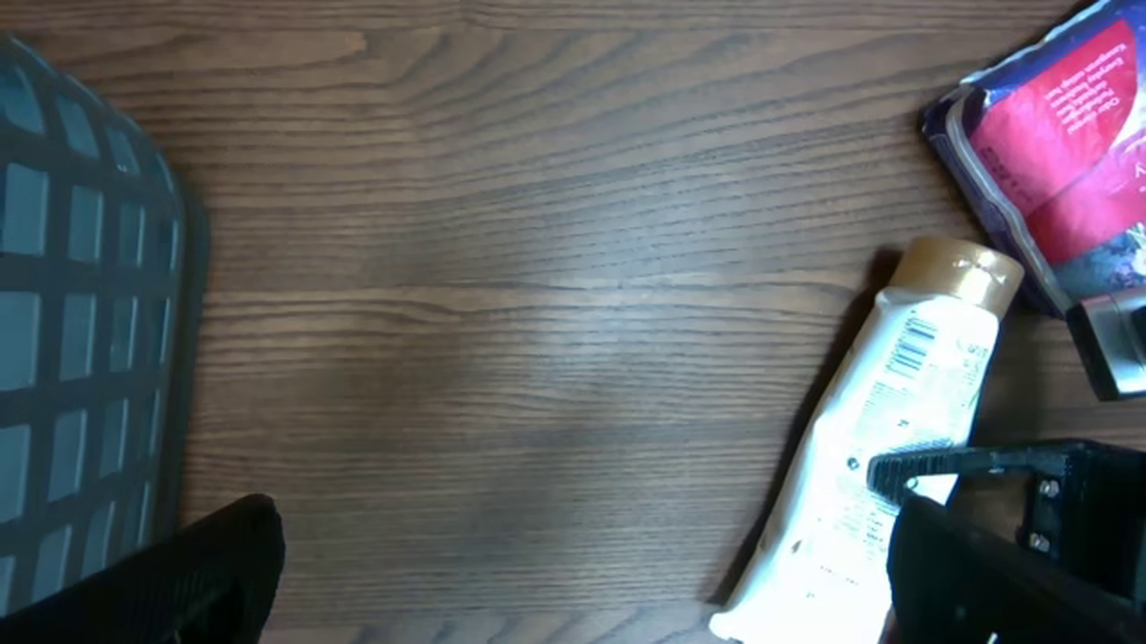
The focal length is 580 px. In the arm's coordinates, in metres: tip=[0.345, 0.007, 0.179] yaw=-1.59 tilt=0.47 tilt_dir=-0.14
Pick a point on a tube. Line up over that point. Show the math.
Tube: pixel (897, 405)
Where the gripper would land: (550, 397)
Offset right in the image ~ 0.158 m
Offset up in the image ~ 0.000 m
Image right, in the arm's axes = (cos(yaw), sin(yaw)) = (cos(-1.59), sin(-1.59)) = (-0.019, -1.000)
Image up, in the arm's axes = (-sin(yaw), cos(yaw)) = (1.000, -0.019)
Move = offset right * image right + offset up * image up = 0.158 * (-0.019, -1.000) + 0.000 * (1.000, -0.019) = (-0.003, -0.158) m
New position = tip + move = (0.345, 0.007) + (-0.003, -0.158) = (0.342, -0.151) m
Length of the move = sqrt((-0.003)**2 + (-0.158)**2) = 0.158 m
Lined up to begin with (within 0.02 m)? 0.158 >= 0.02, so no
